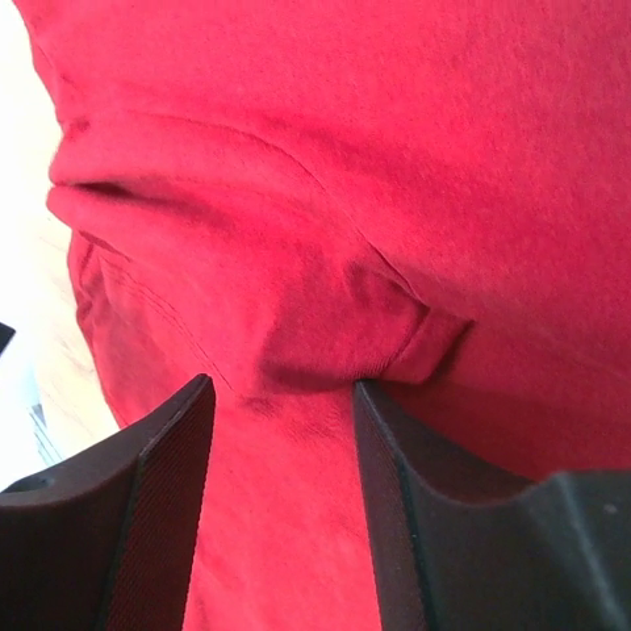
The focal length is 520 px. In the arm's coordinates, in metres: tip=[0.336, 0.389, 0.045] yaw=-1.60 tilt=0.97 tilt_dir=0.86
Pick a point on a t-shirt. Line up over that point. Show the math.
T-shirt: pixel (444, 200)
Spot straight below the gripper: (307, 376)
Error right in the image ≈ 0.038 m
Error up in the image ≈ 0.053 m
Image right, in the arm's axes = (cos(yaw), sin(yaw)) = (cos(-1.60), sin(-1.60)) = (-0.029, -1.000)
Image up, in the arm's axes = (-sin(yaw), cos(yaw)) = (1.000, -0.029)
Move = error right * image right + error up * image up = 0.038 * (-0.029, -1.000) + 0.053 * (1.000, -0.029) = (0.052, -0.040) m
New position = tip + move = (0.336, 0.389) + (0.052, -0.040) = (0.388, 0.349) m
Length of the move = sqrt(0.052^2 + (-0.040)^2) = 0.066 m
Lined up before moving (within 0.02 m)? 0.066 >= 0.02, so no
